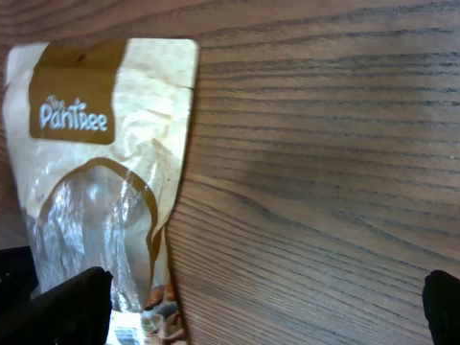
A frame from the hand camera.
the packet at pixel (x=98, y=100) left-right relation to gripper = Left
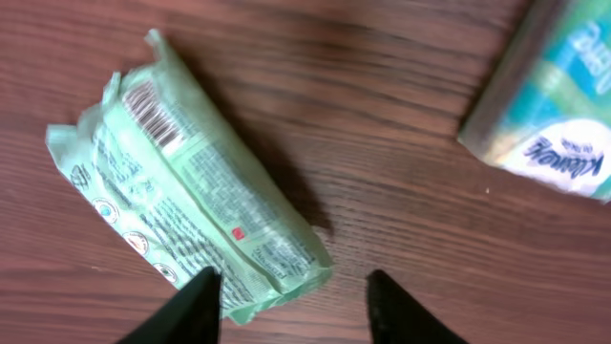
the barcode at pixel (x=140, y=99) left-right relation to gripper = Left
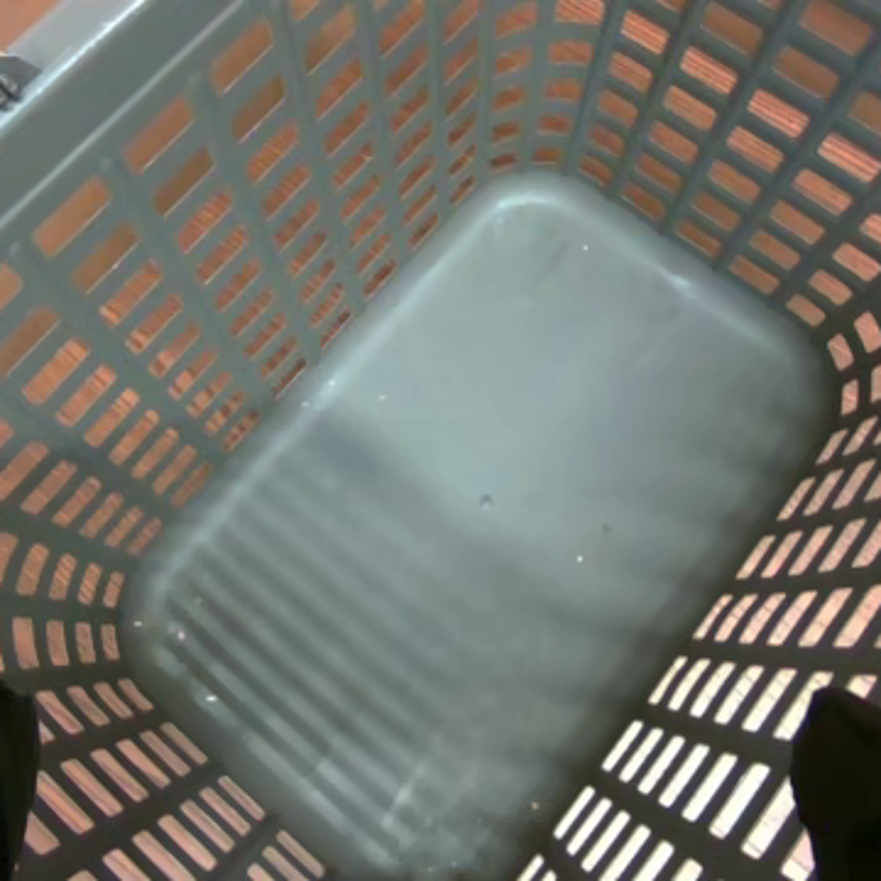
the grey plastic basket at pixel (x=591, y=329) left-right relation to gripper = Right
